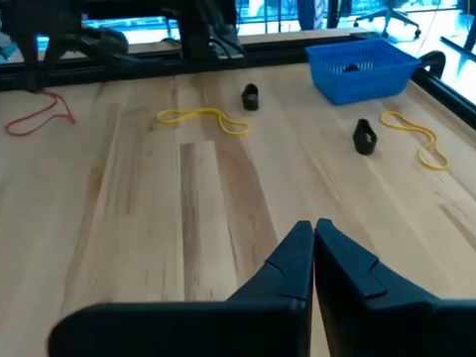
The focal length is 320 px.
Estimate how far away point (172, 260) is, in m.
0.29
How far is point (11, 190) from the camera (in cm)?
35.3
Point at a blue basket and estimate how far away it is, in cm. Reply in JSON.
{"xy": [373, 54], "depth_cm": 57.5}
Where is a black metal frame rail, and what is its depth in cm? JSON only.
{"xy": [77, 70], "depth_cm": 54.9}
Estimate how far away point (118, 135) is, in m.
0.44
